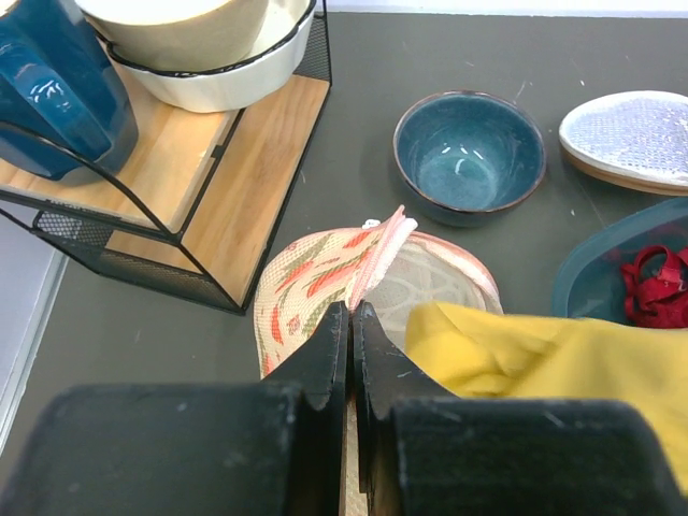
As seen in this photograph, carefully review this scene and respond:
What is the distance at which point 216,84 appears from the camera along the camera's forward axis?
249 millimetres

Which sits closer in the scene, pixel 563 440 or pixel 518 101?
pixel 563 440

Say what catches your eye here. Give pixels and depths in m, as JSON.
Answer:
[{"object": "laundry bag", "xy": [306, 284], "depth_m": 0.165}, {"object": "teal basin", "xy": [597, 274], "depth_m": 0.368}]

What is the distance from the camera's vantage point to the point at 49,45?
18.3 cm

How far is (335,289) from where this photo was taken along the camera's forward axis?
150 millimetres

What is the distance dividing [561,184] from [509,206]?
0.128m

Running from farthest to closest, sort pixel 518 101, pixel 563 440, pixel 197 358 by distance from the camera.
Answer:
pixel 518 101, pixel 197 358, pixel 563 440

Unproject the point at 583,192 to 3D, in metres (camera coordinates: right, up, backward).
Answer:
(0.248, 0.070, -0.441)

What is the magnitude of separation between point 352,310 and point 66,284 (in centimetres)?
39.7

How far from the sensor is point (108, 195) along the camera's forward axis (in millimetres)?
253

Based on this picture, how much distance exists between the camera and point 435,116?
425 millimetres

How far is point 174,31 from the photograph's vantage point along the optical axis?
22.0 centimetres

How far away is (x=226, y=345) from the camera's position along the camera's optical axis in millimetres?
383

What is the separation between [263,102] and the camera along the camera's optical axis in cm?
48.0

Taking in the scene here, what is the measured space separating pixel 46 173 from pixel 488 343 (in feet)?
0.819

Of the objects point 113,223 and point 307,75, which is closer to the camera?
point 113,223

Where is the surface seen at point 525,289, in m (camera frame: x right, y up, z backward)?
(0.168, -0.030, -0.399)

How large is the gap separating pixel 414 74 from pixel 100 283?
16.76 inches
